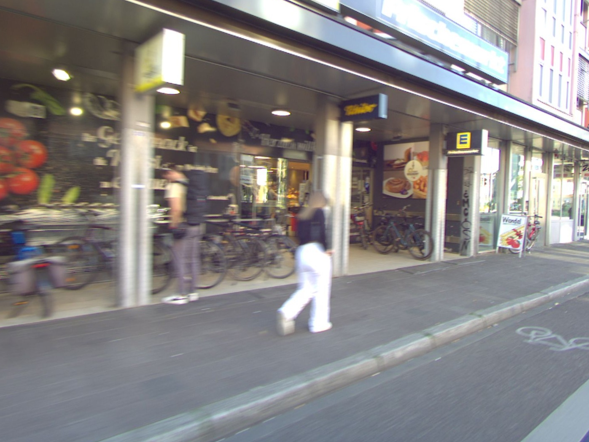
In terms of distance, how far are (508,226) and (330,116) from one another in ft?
23.1

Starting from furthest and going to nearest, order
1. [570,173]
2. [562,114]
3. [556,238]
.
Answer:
1. [570,173]
2. [556,238]
3. [562,114]

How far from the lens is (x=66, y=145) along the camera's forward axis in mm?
6976

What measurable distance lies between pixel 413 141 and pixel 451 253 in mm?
3131

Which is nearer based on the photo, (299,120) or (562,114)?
(299,120)

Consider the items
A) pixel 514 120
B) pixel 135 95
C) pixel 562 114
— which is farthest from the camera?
pixel 562 114

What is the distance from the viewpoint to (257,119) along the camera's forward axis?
31.4 feet

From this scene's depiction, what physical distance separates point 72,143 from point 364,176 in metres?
8.55

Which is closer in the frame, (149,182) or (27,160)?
(149,182)

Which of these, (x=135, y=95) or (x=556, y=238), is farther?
(x=556, y=238)

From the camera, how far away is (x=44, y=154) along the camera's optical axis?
678cm

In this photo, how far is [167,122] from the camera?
8.11 m

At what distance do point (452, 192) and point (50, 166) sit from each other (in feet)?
29.7

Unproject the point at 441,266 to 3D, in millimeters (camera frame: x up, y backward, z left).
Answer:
(-896, -8788, -3026)

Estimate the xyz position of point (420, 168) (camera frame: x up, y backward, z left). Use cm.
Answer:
(139, -1153, -345)

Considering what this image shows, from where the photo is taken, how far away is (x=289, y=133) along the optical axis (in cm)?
1023

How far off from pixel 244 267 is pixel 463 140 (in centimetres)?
545

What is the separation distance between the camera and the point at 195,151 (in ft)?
28.3

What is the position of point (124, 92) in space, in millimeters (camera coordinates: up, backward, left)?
(1425, -4720, 1968)

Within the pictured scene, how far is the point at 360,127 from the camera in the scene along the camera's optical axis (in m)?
9.95

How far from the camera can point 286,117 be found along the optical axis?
32.1 feet

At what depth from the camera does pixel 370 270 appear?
785cm

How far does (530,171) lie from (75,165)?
1214 centimetres
